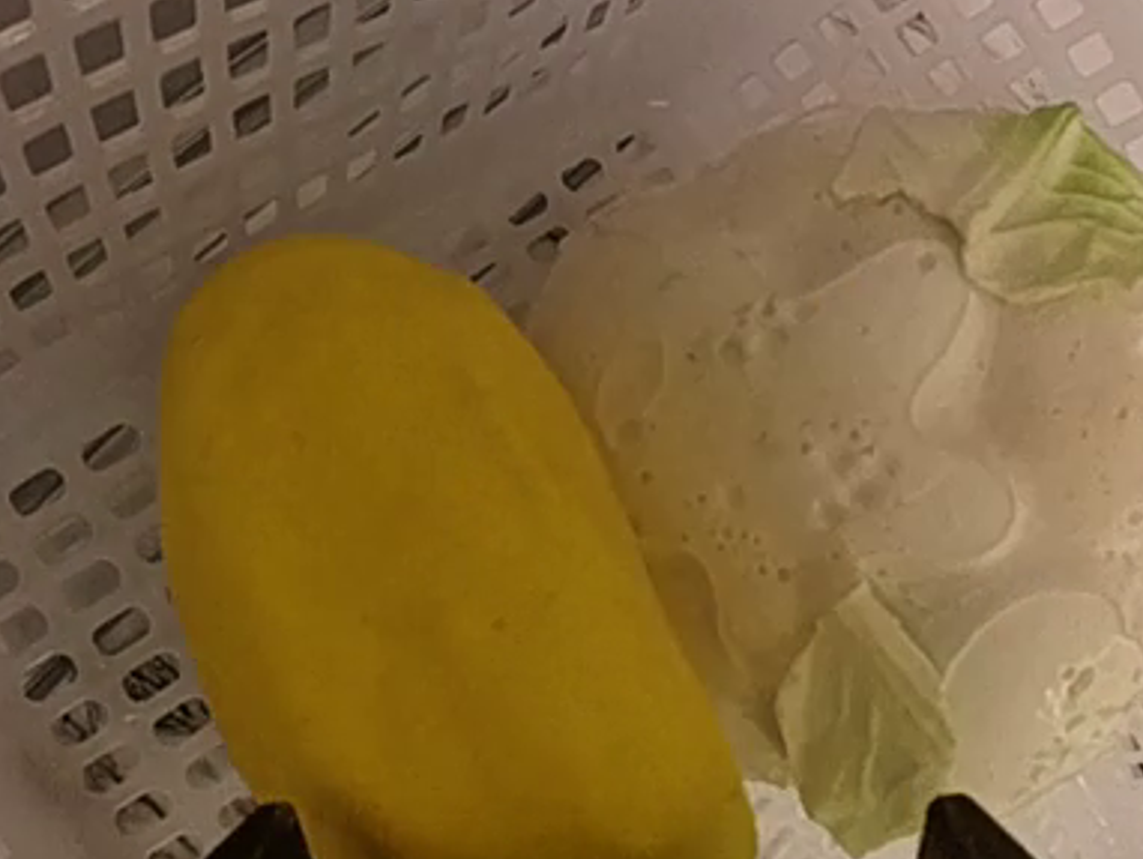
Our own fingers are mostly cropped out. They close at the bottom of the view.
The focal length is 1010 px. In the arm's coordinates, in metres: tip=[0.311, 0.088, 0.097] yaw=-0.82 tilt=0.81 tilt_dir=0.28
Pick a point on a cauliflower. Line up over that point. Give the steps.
Cauliflower: at (917, 435)
Where the gripper would land: (567, 832)
Error right in the image ≈ 0.051 m
Error up in the image ≈ 0.047 m
Image right, in the arm's axes = (cos(yaw), sin(yaw)) = (cos(-0.82), sin(-0.82)) = (0.682, -0.731)
Image up, in the arm's axes = (-sin(yaw), cos(yaw)) = (0.731, 0.682)
Move = error right · image right + error up · image up = 0.051 · (0.682, -0.731) + 0.047 · (0.731, 0.682) = (0.069, -0.005) m
Goal = tip + move = (0.311, 0.088) + (0.069, -0.005) = (0.380, 0.083) m
Distance to move = √(0.069² + (-0.005)²) = 0.069 m
Lined up to begin with (within 0.02 m)? 0.069 ≥ 0.02, so no
